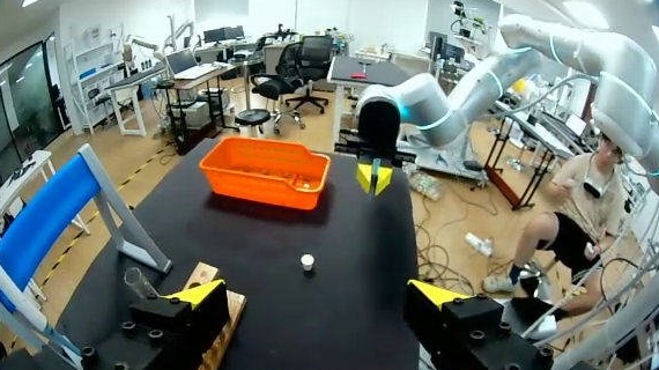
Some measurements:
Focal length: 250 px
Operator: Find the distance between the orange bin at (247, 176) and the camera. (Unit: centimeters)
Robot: 50.8
